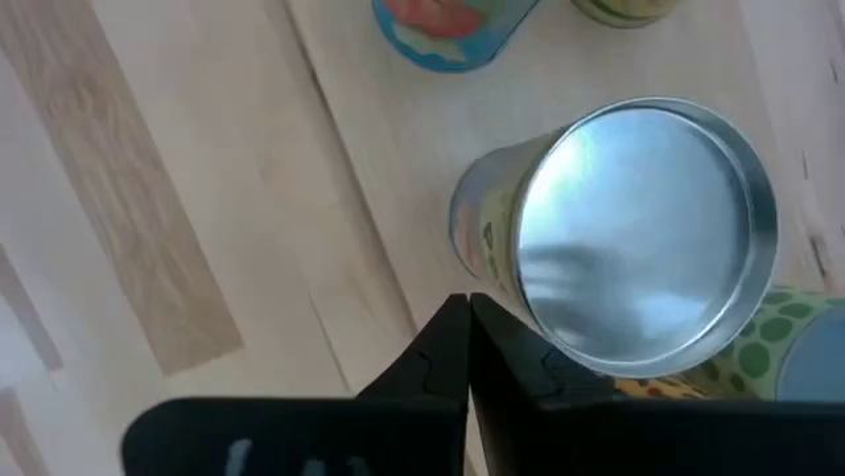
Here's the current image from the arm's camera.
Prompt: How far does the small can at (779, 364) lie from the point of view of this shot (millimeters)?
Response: 161

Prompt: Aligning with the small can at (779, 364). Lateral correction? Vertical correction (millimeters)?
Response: right 123, down 44

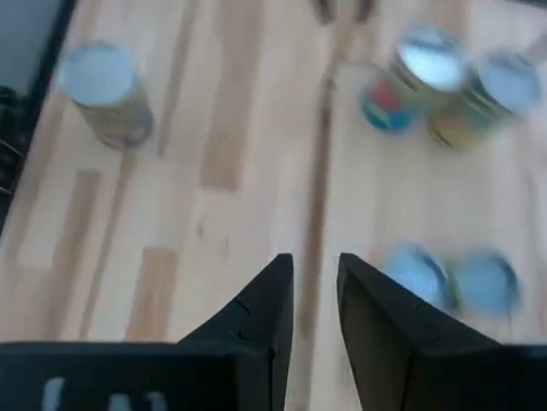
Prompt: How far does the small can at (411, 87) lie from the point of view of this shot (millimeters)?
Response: 356

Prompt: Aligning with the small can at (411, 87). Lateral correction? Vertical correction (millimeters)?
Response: right 115, up 40

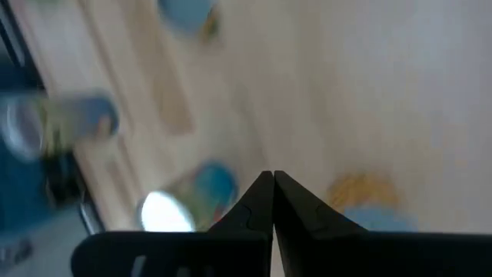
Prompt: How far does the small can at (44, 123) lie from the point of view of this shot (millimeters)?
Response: 259

